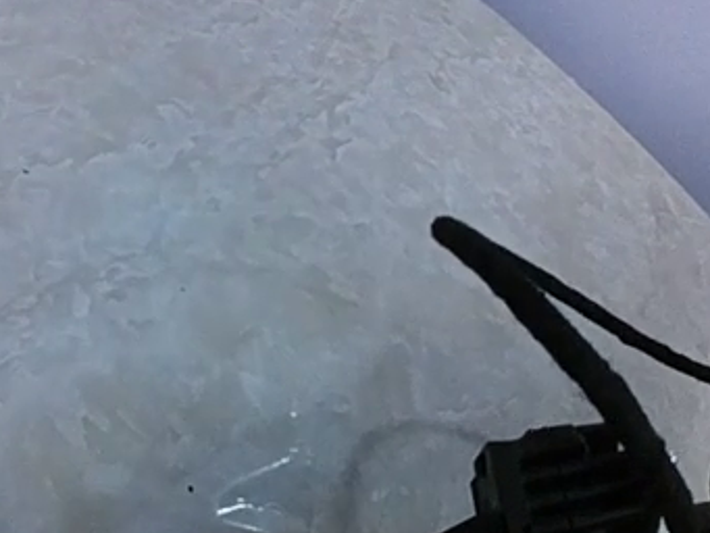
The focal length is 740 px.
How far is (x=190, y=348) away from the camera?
30.8cm

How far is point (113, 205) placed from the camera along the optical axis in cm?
34.1

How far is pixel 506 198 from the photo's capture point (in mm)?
474

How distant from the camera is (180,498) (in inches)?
10.35

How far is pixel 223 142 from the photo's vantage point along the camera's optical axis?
399 mm

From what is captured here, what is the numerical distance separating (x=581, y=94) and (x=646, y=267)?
207 millimetres

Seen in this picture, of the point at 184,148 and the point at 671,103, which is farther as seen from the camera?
the point at 671,103

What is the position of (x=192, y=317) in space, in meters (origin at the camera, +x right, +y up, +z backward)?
(-0.071, -0.022, -0.318)

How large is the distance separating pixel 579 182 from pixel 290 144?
23.1cm

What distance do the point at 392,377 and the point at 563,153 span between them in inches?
11.26

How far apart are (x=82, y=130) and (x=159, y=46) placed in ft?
0.32

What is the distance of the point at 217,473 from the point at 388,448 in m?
0.08

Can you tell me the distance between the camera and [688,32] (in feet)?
2.05

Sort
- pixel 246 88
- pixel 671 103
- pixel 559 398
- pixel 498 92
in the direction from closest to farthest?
pixel 559 398 < pixel 246 88 < pixel 498 92 < pixel 671 103

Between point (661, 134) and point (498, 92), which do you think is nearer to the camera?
point (498, 92)

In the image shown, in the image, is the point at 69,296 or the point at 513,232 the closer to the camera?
the point at 69,296

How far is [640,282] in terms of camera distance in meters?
0.48

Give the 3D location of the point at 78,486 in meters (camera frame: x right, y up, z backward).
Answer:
(-0.102, -0.080, -0.249)

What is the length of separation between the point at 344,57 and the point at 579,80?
32.2 centimetres

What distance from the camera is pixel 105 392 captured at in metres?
0.28

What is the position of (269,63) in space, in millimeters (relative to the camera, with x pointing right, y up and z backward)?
(-54, 133, -468)

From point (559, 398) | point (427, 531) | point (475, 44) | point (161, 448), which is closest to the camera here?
point (161, 448)

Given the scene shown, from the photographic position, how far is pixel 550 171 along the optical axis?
0.52m
